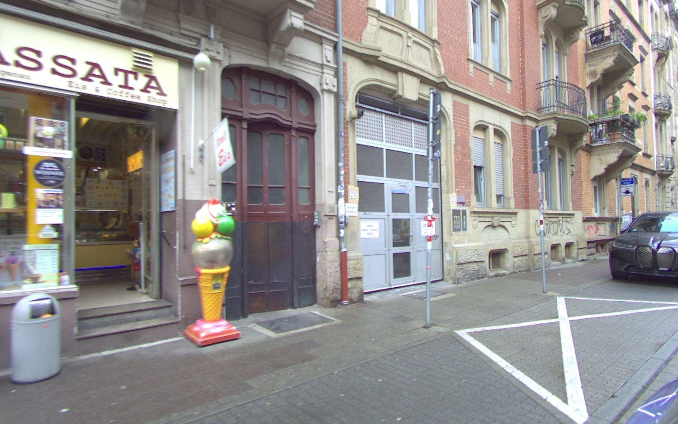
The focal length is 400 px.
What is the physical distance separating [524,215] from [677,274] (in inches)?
141

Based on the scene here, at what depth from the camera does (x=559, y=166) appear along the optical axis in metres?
13.2

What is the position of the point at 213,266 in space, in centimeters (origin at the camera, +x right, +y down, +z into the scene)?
(-154, 65, 485)

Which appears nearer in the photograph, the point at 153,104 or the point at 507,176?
the point at 153,104

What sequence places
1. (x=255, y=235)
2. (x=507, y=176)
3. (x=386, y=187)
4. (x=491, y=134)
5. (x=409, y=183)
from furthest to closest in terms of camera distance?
1. (x=507, y=176)
2. (x=491, y=134)
3. (x=409, y=183)
4. (x=386, y=187)
5. (x=255, y=235)

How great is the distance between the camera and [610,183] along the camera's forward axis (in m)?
17.0

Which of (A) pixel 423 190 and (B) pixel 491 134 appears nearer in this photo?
(A) pixel 423 190

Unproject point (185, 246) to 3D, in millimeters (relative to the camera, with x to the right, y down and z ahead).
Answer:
(-1954, 423, 5019)

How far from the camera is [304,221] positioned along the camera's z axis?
21.7 feet

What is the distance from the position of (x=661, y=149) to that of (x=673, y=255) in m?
20.7

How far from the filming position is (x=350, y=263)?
6802 mm

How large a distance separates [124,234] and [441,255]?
21.9 feet

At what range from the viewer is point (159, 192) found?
5.31 m

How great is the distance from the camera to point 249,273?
605cm

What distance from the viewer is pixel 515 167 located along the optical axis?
37.5ft

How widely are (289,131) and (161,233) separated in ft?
8.17

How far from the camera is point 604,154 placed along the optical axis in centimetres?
1528

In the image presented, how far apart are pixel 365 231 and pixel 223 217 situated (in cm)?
303

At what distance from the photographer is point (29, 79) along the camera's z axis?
403 cm

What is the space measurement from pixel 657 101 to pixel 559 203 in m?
17.1

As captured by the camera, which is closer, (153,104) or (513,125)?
(153,104)

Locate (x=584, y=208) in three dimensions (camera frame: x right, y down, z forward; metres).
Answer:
(8.92, -0.13, 14.69)

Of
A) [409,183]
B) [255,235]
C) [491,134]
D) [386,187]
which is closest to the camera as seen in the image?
[255,235]
